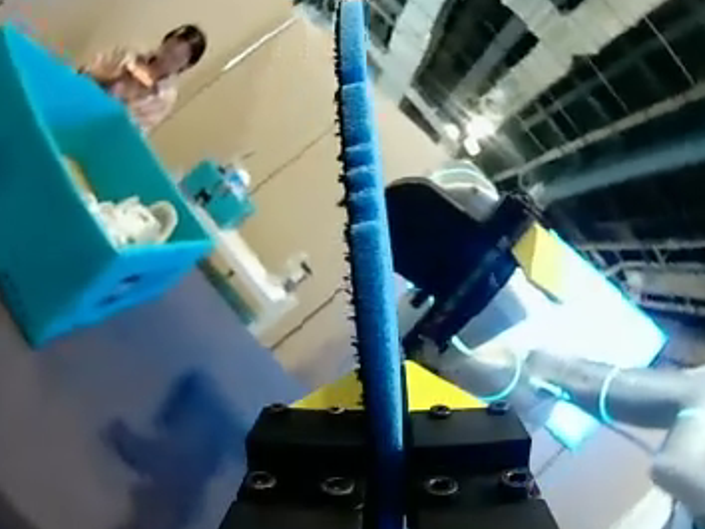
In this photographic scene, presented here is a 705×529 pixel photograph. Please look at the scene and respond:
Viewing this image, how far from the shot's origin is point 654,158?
435.8 cm

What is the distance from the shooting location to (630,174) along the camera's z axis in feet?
16.068

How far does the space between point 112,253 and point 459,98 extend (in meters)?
7.489

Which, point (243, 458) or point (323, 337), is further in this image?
point (323, 337)

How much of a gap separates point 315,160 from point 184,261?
191.2 centimetres

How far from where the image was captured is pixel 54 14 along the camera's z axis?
1.337 m

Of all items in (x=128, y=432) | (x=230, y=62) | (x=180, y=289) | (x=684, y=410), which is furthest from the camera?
(x=230, y=62)

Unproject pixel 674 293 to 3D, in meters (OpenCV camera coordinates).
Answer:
(5.193, 0.684, 5.434)

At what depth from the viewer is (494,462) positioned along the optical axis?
75 mm

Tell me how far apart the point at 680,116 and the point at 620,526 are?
4.483 metres

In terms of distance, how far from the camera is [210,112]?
2.446m

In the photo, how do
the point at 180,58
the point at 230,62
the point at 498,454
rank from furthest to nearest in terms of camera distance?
the point at 230,62 > the point at 180,58 > the point at 498,454

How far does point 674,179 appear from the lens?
4357mm

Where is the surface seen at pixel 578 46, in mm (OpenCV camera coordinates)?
(2709, -2569, 4034)

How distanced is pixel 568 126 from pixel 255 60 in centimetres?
494.8

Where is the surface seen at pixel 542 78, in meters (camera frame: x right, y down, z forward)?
(2.583, -2.495, 4.908)

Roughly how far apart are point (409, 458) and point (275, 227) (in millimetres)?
2321

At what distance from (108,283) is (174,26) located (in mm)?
2253

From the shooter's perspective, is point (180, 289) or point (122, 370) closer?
point (122, 370)

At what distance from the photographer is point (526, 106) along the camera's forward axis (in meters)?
5.701

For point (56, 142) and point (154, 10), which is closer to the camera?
point (56, 142)

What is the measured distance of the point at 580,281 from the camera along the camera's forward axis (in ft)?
5.096

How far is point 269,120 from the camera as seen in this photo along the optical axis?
243.2cm
